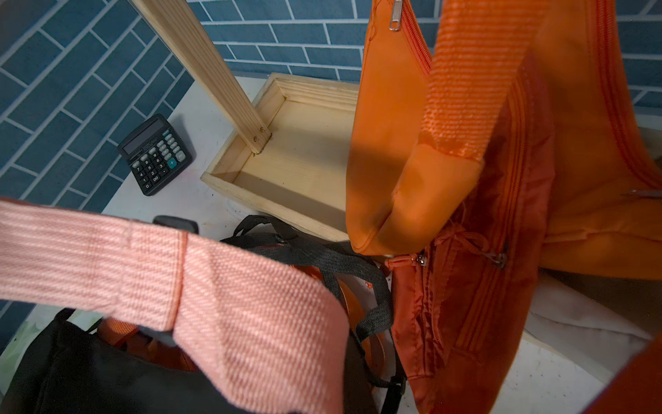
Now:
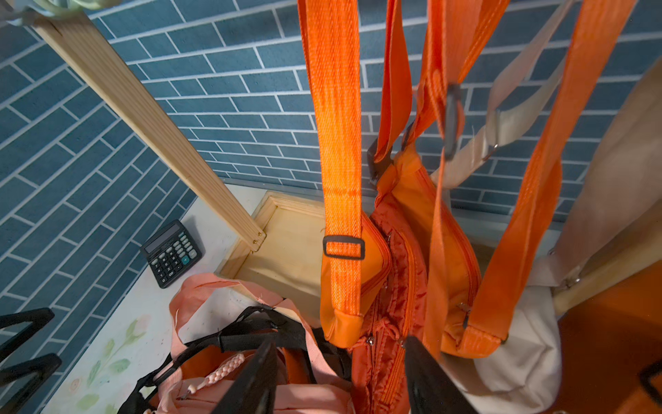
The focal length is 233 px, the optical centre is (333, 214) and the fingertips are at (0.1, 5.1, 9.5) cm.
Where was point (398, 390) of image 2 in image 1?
[492, 326]
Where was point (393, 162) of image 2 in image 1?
out of view
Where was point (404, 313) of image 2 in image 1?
[498, 214]
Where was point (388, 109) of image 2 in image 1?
out of view
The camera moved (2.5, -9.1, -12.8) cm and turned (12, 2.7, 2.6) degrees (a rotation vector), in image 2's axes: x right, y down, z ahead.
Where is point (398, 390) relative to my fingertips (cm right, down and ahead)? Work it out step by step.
Same point in image 1: (492, 326)
Lens distortion: small
Without the rotation = (492, 326) rotated by (-12, -2.7, -2.6) degrees = (502, 380)
Disparity in x = 502 − 398 = 104 px
Pixels from centre = 502 − 333 = 169 px
Depth = (focal length × move right − pixels from centre × move ahead) ÷ disparity = (233 × 2.5 − 169 × (-12.8)) ÷ 104 = (582.5 − (-2163.2)) ÷ 104 = 2745.7 ÷ 104 = 26.4 cm
Right of the camera ≈ 7.3 cm
Down from the camera ≈ 18.6 cm
From the fingertips = (right, down, depth) − fingertips = (7.3, 18.6, 26.4) − (0.1, 5.1, 9.5) = (7.2, 13.5, 16.9) cm
If I closed now, would that point be between the fingertips? no
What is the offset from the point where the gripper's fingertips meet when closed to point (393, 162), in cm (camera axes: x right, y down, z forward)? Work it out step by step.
Same point in image 1: out of view, so can't triangulate
Depth ≈ 29.2 cm
Right of the camera ≈ 7.4 cm
Down from the camera ≈ -6.1 cm
From the fingertips = (right, down, depth) − fingertips = (7.4, -6.1, 29.2) − (0.1, 5.1, 9.5) = (7.3, -11.2, 19.7) cm
If I closed now, would that point be between the fingertips? no
